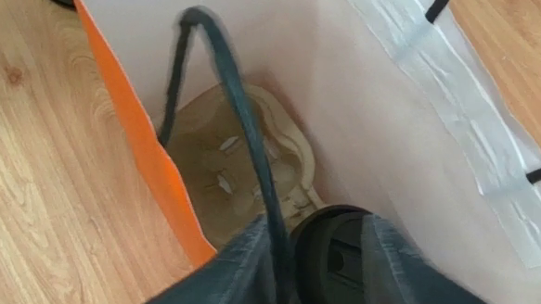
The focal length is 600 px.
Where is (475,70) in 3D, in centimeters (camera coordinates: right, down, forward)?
(8.5, -3.4, 24.2)

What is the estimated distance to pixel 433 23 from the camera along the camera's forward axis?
245 millimetres

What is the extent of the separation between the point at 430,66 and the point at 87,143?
294mm

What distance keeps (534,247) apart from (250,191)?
0.826 feet

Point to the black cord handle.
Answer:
[240, 102]

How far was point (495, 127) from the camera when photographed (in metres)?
0.244

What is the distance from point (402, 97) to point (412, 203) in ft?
0.252

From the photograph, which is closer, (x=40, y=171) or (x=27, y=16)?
(x=40, y=171)

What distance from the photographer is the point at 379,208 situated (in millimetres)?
384

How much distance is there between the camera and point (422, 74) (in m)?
0.271

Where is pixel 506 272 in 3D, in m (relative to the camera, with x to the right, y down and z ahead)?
(0.114, 0.058, 0.278)

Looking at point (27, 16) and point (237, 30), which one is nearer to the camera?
point (237, 30)

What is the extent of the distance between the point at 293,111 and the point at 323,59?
8.4 centimetres

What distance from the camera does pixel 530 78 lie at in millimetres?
539

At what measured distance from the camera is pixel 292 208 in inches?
16.32

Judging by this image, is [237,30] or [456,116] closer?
[456,116]

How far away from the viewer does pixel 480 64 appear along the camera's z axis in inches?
9.56

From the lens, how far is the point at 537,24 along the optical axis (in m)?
0.557
